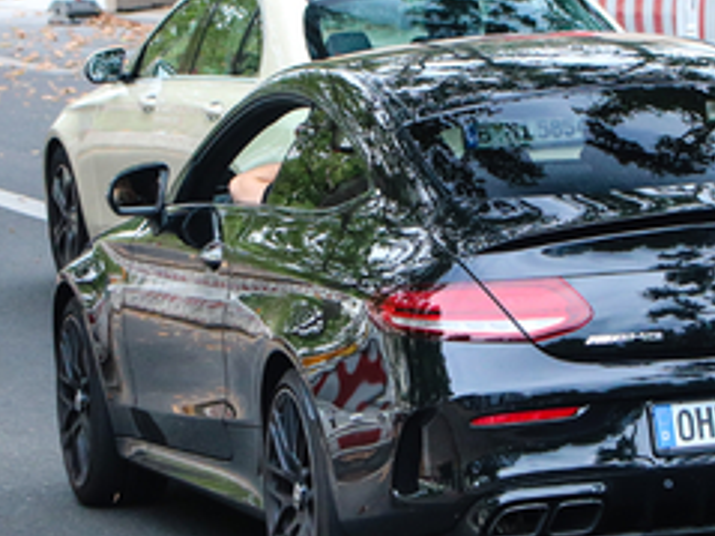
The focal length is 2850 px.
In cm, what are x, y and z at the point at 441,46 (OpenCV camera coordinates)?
(23, -60, 775)

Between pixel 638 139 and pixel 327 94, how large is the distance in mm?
922

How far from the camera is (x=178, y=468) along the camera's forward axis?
802 centimetres

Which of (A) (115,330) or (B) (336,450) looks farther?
(A) (115,330)

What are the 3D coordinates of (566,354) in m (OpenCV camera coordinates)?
(0.47, 0.19, 6.32)

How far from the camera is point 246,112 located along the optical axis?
7.97 metres

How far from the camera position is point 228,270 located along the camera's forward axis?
7473 mm

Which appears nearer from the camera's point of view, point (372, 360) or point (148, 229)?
point (372, 360)

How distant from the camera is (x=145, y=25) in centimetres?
3137

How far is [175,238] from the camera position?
800 centimetres

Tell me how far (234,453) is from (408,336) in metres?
1.23

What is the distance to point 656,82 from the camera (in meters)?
7.20

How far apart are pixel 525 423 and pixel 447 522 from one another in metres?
0.31

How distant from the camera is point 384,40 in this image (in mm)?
10981

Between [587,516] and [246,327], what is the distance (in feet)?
4.14

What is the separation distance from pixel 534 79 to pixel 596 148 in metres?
0.38

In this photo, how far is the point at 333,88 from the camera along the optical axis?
7421mm

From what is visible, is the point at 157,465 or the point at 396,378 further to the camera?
the point at 157,465

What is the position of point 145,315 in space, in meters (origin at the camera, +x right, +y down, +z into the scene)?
(-0.60, 0.14, 8.11)

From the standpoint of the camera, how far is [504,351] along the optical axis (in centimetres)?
633

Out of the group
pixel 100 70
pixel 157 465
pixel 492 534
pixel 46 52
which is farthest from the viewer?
pixel 46 52

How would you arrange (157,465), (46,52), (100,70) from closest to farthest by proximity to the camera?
1. (157,465)
2. (100,70)
3. (46,52)

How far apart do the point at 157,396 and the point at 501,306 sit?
1.96m
